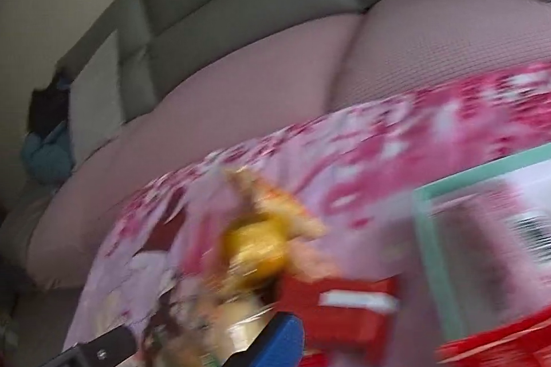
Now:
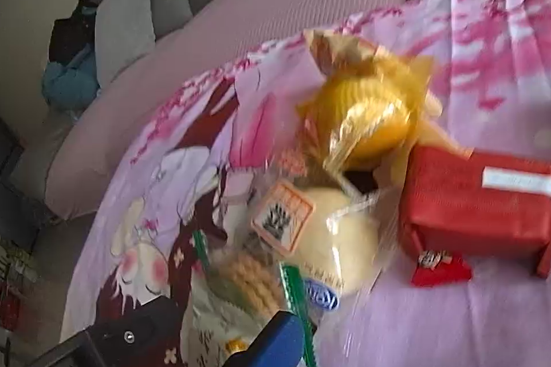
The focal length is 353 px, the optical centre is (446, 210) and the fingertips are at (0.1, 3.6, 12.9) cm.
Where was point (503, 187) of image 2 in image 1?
[337, 304]
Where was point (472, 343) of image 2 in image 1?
out of view
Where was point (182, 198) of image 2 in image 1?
[149, 294]
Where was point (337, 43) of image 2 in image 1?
[244, 181]
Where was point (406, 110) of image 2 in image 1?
[278, 248]
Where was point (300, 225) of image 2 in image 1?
[218, 329]
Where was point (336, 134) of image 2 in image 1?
[231, 270]
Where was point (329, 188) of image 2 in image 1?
[237, 302]
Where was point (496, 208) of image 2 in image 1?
[333, 320]
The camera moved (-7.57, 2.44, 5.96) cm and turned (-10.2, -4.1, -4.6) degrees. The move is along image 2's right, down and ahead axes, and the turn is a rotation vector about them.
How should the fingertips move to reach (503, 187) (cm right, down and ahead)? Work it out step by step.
Same point in image 1: (337, 304)
Lens distortion: small
Without the rotation = (337, 304) rotated by (10.2, 4.1, 4.6) degrees = (362, 230)
Disparity in x = 362 − 503 = -141 px
Pixels from centre = 362 − 446 = -84 px
Depth = (focal length × move right − pixels from centre × move ahead) ÷ disparity = (353 × (-7.57) − (-84) × 5.96) ÷ (-141) = (-2672.21 − (-500.64)) ÷ (-141) = -2171.57 ÷ (-141) = 15.4 cm
Right of the camera = (x − centre x) × depth ÷ focal length = (503 − 446) × 15.4 ÷ 353 = 2.5 cm
Down from the camera = (y − centre y) × depth ÷ focal length = (187 − 210) × 15.4 ÷ 353 = -1.0 cm
Offset = (right, down, depth) − fingertips = (2.5, -1.0, 15.4) − (0.1, 3.6, 12.9) = (2.4, -4.6, 2.5) cm
If I closed now, would that point be between the fingertips? no
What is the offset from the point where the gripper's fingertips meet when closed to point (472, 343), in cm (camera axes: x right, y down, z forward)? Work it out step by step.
Same point in image 1: out of view, so can't triangulate
Estimated depth ≈ 14.7 cm
Right of the camera ≈ 1.1 cm
Down from the camera ≈ 5.8 cm
Offset = (right, down, depth) − fingertips = (1.1, 5.8, 14.7) − (0.1, 3.6, 12.9) = (1.0, 2.2, 1.8) cm
If I closed now, would that point be between the fingertips? no
